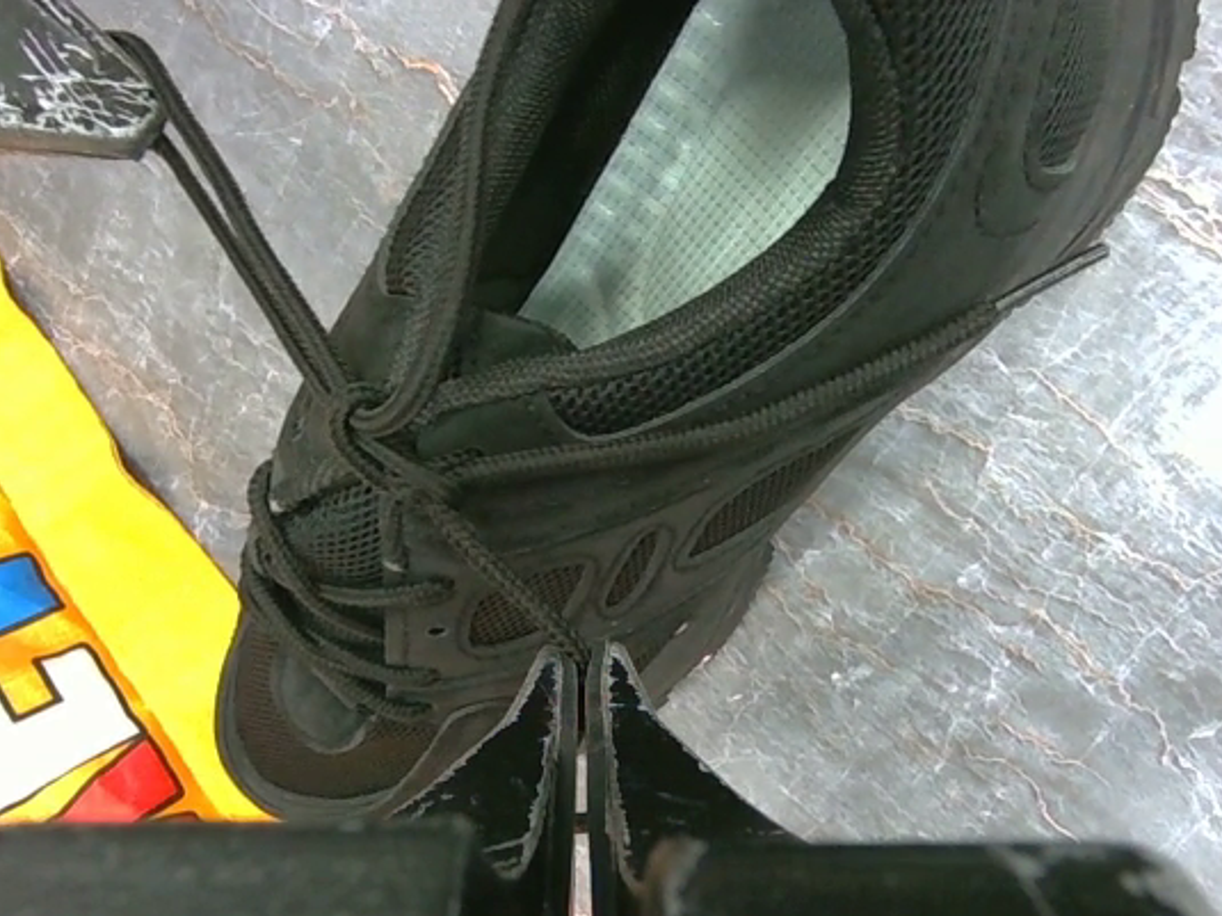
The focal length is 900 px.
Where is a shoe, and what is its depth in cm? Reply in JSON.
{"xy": [700, 229], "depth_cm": 16.9}
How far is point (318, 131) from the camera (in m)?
0.252
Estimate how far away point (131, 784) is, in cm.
27.8
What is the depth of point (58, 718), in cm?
28.6
